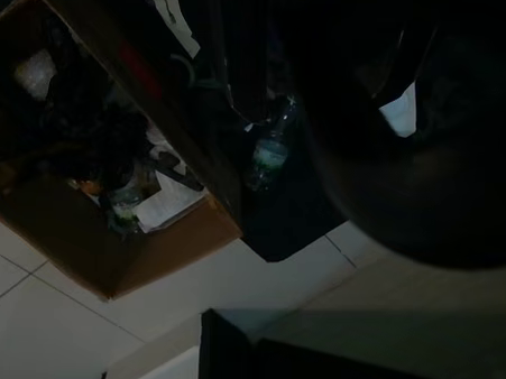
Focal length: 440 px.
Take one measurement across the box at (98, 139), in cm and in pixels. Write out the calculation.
Physical span ≈ 30.2 cm
Edge pixels: (2, 220), (170, 80)
Apparent span = sqrt((170 - 2)^2 + (220 - 80)^2) = 219 px
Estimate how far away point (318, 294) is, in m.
0.974
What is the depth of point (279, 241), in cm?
87.4
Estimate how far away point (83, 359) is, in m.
1.005
